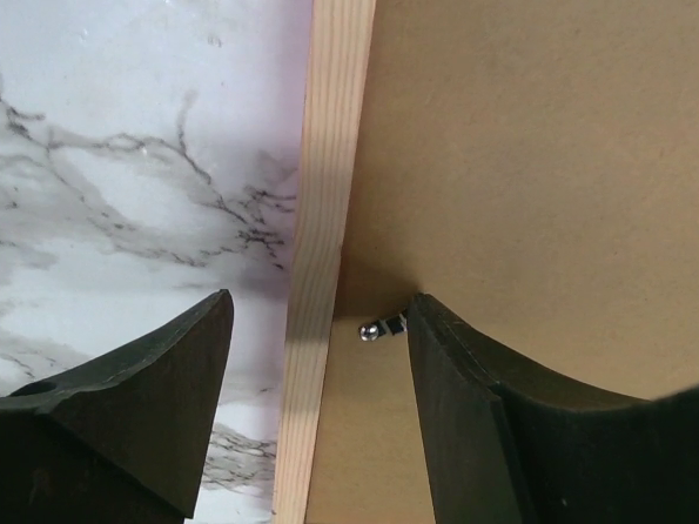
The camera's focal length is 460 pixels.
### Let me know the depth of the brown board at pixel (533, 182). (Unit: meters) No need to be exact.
It's roughly 0.14 m from the lens.

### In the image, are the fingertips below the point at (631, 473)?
No.

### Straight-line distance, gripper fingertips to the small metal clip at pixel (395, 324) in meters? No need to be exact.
It measures 0.03 m.

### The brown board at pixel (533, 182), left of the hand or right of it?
Confirmed: right.

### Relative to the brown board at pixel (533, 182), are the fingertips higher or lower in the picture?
In the picture, the fingertips appear lower than the brown board at pixel (533, 182).

